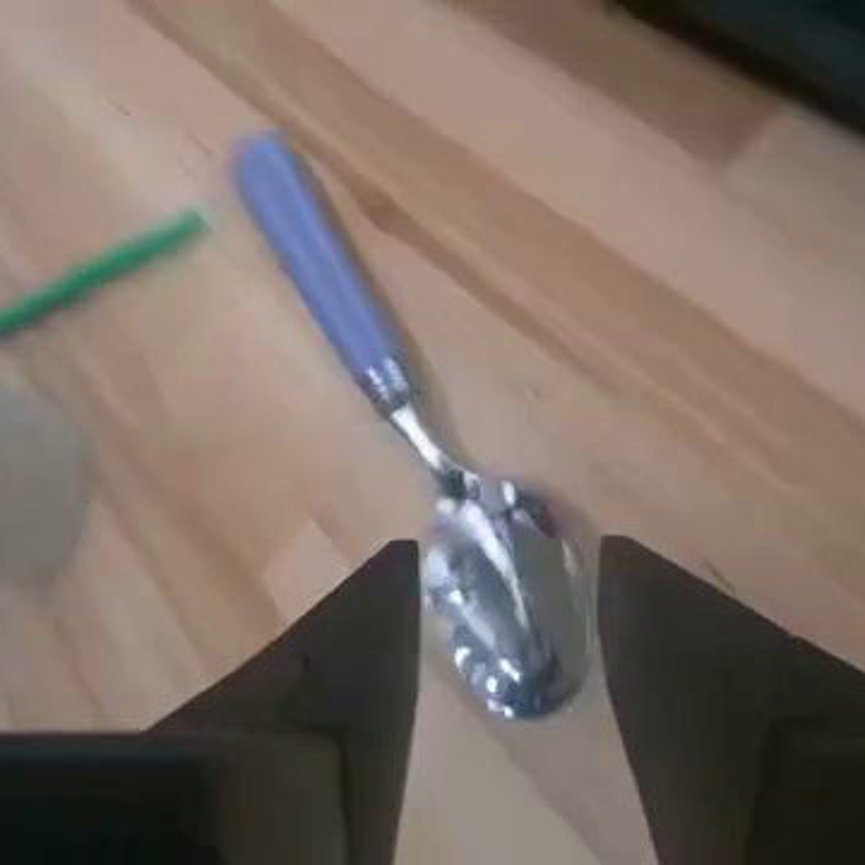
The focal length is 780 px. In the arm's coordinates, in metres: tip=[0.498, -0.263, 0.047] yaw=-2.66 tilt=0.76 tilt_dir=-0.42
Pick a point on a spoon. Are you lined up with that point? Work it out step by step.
Spoon: at (484, 589)
Spot straight below the gripper: (621, 579)
Offset right in the picture ≈ -0.025 m
Offset up in the picture ≈ -0.002 m
Picture right, in the arm's axes = (cos(yaw), sin(yaw)) = (cos(-2.66), sin(-2.66)) = (-0.886, -0.463)
Picture up, in the arm's axes = (-sin(yaw), cos(yaw)) = (0.463, -0.886)
Move = offset right × picture right + offset up × picture up = -0.025 × (-0.886, -0.463) + (-0.002) × (0.463, -0.886) = (0.021, 0.013) m
Target = tip + move = (0.498, -0.263) + (0.021, 0.013) = (0.519, -0.250) m
Distance to move = √(0.021² + 0.013²) = 0.025 m
Lined up (within 0.02 m)? 0.025 ≥ 0.02, so no
